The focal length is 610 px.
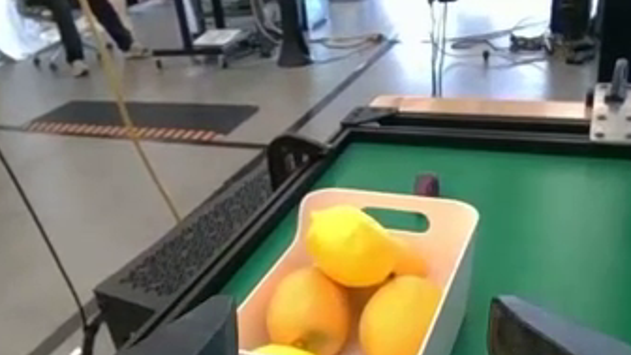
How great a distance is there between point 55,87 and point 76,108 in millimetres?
658

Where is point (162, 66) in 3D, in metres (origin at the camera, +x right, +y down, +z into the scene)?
(-1.097, -0.786, 4.423)

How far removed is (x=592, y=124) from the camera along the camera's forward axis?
68.6 cm

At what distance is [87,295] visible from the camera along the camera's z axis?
2.000m

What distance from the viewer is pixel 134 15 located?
5.291m

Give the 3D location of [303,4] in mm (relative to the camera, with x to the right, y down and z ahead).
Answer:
(-82, -1116, 4060)

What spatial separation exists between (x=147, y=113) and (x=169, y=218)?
130.8cm

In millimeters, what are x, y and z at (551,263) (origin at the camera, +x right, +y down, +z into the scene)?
(196, 72, 503)

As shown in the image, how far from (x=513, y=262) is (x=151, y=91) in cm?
369.4

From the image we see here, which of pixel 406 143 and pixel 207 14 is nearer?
pixel 406 143

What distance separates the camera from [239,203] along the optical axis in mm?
1307

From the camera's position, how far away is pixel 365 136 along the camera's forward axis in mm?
769

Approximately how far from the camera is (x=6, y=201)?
2.800 m

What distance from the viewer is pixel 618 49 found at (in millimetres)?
1198

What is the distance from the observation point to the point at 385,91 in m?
3.377

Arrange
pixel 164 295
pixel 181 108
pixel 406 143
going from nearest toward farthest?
pixel 406 143 < pixel 164 295 < pixel 181 108

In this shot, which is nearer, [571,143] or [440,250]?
[440,250]

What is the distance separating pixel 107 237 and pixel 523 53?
2.503 m

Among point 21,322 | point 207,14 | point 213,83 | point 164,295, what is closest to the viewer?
point 164,295

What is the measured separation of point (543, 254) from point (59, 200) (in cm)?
255.7

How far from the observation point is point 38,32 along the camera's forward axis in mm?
5097

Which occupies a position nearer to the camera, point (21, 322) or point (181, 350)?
point (181, 350)

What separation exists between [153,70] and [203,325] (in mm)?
4475
